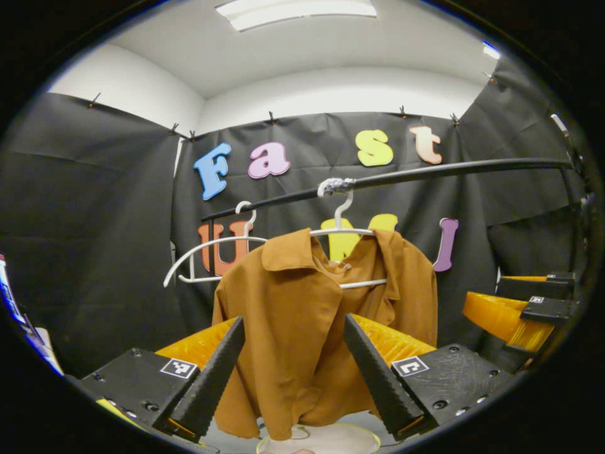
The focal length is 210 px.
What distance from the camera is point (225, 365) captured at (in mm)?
84

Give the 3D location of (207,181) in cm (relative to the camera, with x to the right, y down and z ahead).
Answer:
(-52.4, -29.1, 100.7)

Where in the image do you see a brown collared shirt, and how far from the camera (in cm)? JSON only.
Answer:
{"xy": [309, 321], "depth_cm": 25.3}

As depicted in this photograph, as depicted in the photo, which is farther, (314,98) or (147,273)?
(314,98)

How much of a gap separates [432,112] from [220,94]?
2.04 metres

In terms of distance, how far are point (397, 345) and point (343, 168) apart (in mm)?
884

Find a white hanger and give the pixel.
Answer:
[339,229]

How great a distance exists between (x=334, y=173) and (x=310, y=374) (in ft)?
2.79

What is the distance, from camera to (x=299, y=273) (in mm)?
266

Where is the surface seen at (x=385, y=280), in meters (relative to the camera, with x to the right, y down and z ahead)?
(0.132, 0.095, 0.291)

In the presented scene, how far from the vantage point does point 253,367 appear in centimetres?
22.6

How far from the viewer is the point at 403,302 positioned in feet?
0.88

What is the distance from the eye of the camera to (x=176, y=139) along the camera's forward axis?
99.5 cm

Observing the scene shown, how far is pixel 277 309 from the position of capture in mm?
260

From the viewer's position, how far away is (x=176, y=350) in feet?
0.24

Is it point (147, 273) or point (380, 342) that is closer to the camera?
point (380, 342)

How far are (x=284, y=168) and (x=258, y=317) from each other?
0.84 m

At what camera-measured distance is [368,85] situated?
1.23 m

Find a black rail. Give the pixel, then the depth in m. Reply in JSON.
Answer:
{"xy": [448, 170], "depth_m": 0.200}

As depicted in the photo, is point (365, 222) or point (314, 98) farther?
point (314, 98)

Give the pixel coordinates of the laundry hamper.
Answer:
[319, 440]
